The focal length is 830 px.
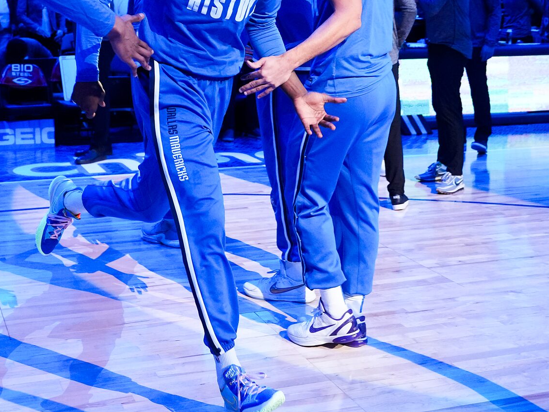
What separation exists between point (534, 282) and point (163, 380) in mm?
2067

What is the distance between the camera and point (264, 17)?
2.94m

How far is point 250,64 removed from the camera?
3031mm

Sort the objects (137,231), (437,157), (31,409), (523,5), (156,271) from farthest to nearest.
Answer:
1. (523,5)
2. (437,157)
3. (137,231)
4. (156,271)
5. (31,409)

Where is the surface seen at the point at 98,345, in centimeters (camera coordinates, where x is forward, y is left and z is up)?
(328, 70, -56)

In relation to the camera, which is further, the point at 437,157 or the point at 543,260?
the point at 437,157

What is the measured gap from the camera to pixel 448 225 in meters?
5.27

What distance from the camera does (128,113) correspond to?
7676 mm

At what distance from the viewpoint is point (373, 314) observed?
12.3ft

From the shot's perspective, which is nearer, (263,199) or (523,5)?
(263,199)

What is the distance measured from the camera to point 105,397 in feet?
9.36

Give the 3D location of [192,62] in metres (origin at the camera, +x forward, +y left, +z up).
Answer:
(2.76, 0.28, 0.48)

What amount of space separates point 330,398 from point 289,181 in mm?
1175

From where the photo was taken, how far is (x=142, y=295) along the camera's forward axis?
12.7 ft

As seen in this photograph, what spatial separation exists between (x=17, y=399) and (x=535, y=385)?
1810 millimetres

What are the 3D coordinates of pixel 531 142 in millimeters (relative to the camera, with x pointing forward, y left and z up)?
(8346, -2422, 622)

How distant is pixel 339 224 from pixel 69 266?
1.54 m

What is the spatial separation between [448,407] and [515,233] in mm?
2411

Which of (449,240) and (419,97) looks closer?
(449,240)

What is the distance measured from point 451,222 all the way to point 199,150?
2.94 metres

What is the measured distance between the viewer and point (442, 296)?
400 centimetres

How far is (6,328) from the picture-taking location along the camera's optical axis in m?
3.41

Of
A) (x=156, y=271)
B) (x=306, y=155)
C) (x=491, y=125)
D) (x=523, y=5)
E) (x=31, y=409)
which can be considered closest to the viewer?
(x=31, y=409)
